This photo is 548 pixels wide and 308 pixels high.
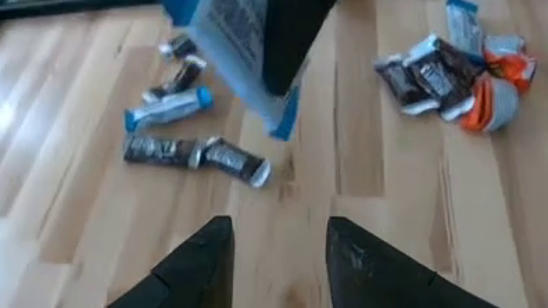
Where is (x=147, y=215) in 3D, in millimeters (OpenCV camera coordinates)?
(-115, 56, 398)

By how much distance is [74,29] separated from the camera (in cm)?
60.7

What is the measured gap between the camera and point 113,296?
356 millimetres

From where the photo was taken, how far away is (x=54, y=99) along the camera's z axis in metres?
0.52

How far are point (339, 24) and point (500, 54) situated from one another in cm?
17.3

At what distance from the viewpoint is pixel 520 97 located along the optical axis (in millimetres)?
413

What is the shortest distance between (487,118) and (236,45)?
312 millimetres

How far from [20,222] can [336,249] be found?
1.358 feet

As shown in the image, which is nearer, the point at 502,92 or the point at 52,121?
the point at 502,92

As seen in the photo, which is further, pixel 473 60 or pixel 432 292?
pixel 473 60

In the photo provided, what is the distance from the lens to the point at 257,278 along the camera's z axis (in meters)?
0.35

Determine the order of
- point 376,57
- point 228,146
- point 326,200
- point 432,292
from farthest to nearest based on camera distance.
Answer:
point 376,57
point 228,146
point 326,200
point 432,292

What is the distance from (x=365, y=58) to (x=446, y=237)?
0.691 ft

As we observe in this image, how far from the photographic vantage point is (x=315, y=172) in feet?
1.31

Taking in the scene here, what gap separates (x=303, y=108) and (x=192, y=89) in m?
0.12

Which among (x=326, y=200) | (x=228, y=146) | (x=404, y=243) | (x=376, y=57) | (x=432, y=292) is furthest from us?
(x=376, y=57)

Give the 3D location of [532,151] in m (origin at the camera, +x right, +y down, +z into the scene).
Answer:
(0.209, -0.002, 0.378)

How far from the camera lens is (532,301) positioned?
309 mm

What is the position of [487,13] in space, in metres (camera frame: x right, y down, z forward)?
(0.223, -0.148, 0.487)

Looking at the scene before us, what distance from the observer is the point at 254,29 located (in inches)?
5.62

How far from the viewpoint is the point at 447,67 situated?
1.386 ft

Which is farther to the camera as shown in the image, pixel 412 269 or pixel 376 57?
pixel 376 57

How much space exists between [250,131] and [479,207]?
0.21 m
